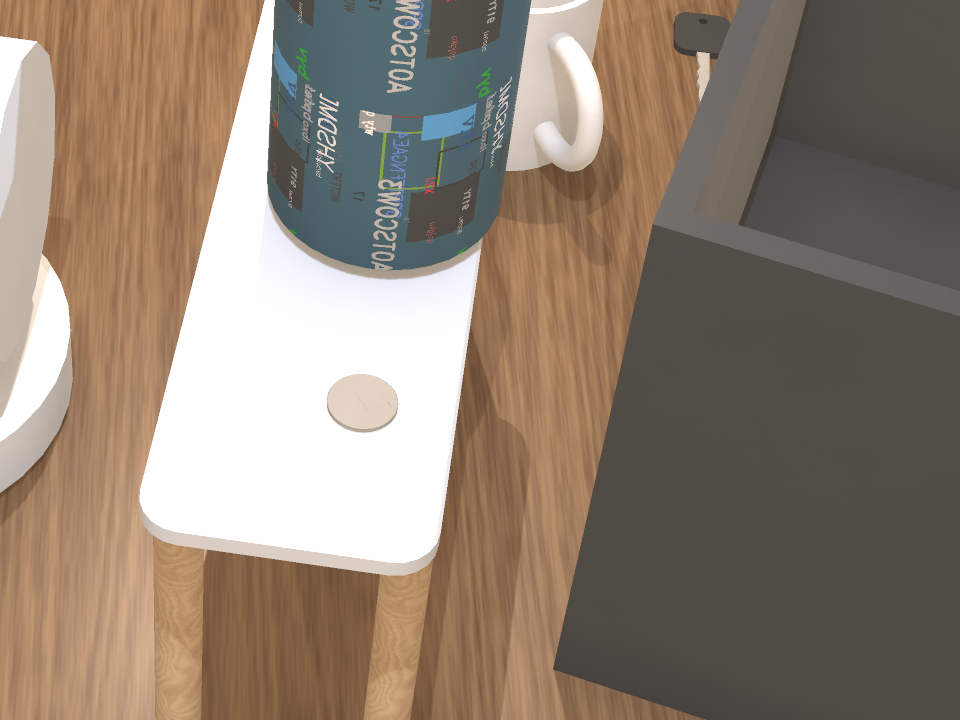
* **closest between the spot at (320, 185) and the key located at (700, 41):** The spot at (320, 185).
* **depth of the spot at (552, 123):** 94 centimetres.
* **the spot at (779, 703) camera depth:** 77 centimetres.
